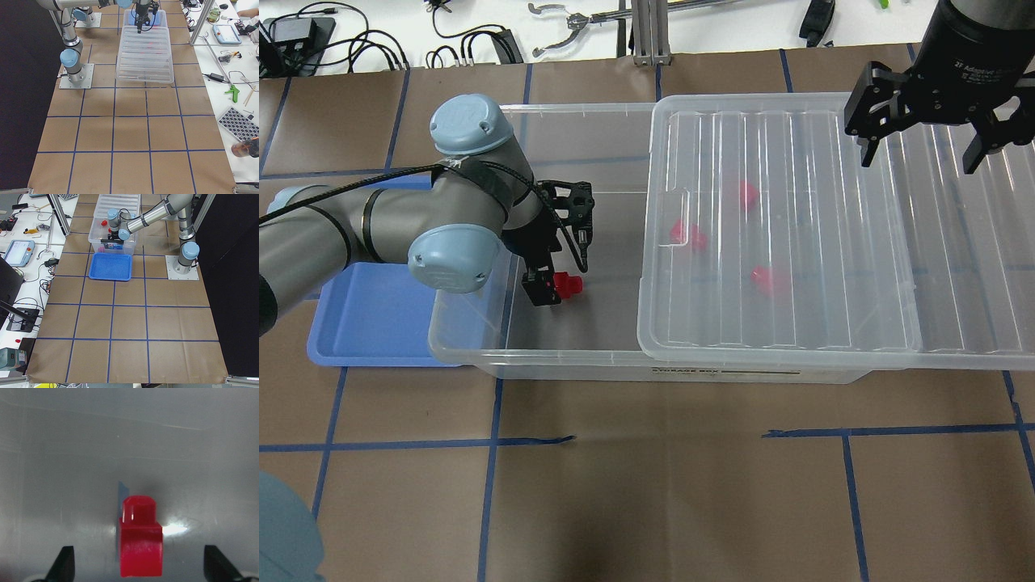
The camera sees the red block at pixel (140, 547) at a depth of 0.156 m.
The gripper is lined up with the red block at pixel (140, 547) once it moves 0.000 m to the right and 0.003 m up.
